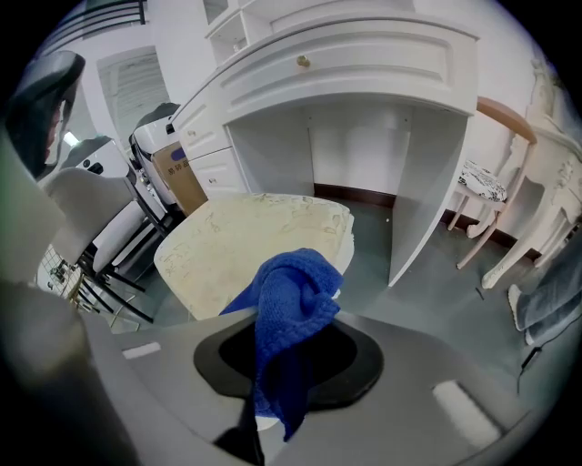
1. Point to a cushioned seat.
(246, 241)
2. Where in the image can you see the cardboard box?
(177, 177)
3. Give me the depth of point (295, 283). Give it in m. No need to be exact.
0.09
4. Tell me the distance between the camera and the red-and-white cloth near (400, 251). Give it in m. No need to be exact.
Not found.
